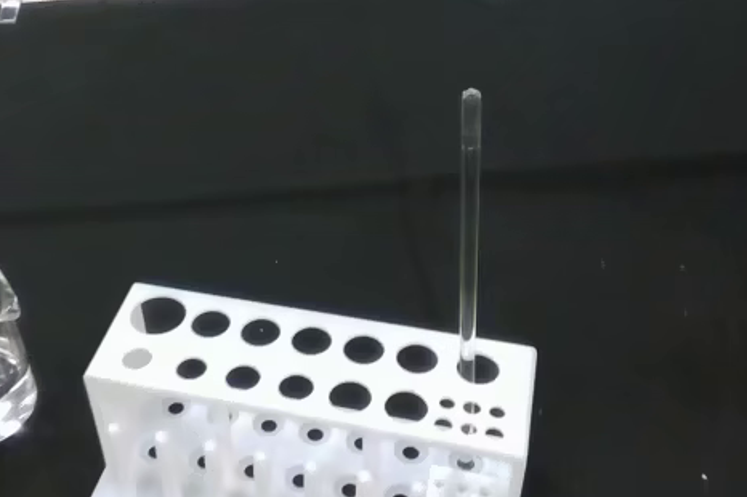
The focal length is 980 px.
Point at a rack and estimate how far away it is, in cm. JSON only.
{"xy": [306, 457], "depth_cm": 53.7}
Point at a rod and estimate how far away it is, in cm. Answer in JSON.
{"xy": [467, 233], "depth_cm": 45.6}
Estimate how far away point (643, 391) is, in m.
0.602
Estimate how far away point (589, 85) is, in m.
0.854
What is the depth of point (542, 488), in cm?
55.4
